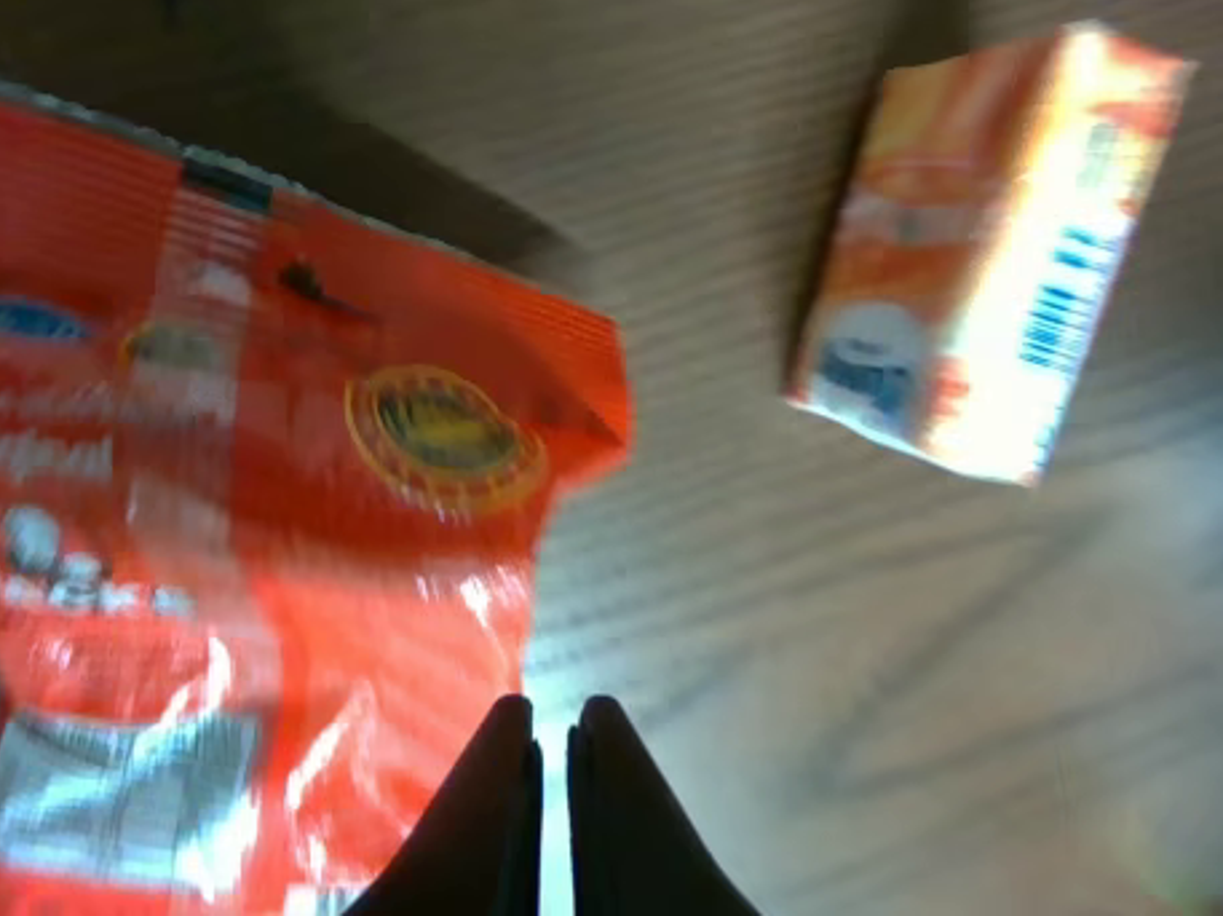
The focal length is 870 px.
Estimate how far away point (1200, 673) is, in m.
0.261
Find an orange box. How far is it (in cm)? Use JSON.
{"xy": [1018, 135], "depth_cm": 13.9}
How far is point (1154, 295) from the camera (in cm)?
21.8
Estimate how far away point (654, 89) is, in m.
0.169
